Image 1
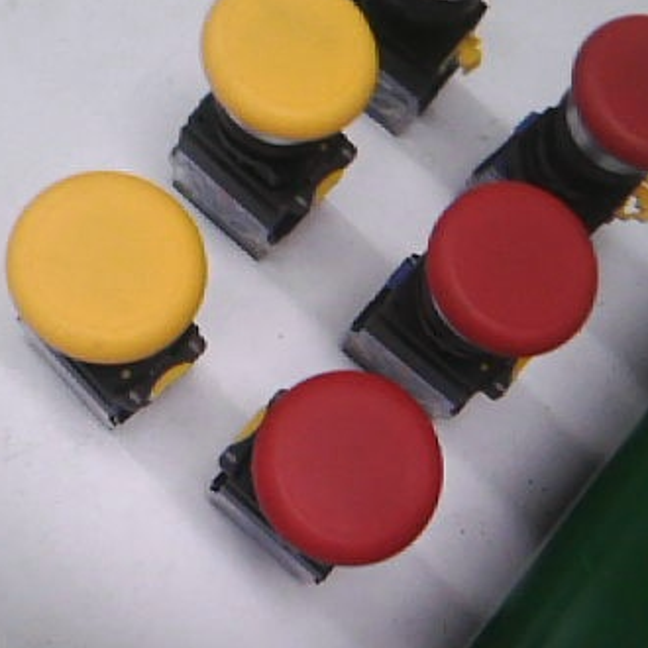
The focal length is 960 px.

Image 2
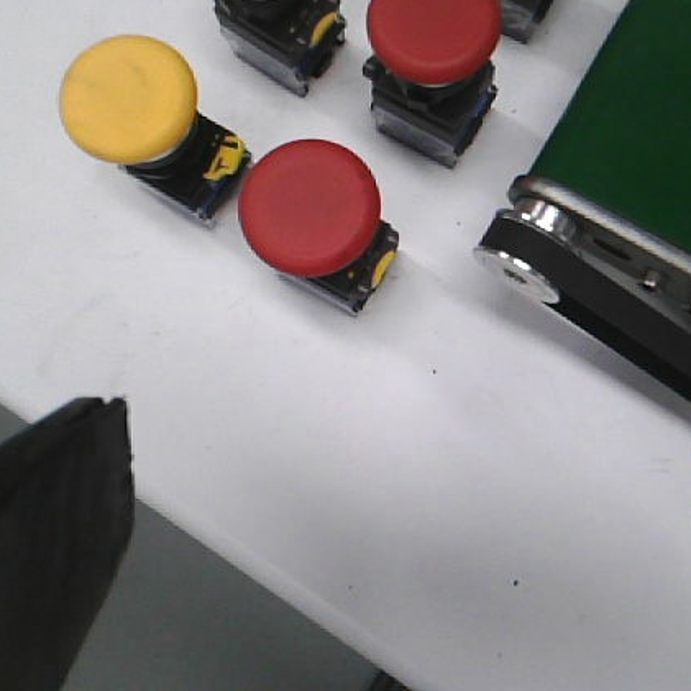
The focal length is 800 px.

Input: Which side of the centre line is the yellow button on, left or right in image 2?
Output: left
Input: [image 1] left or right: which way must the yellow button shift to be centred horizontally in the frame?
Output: right
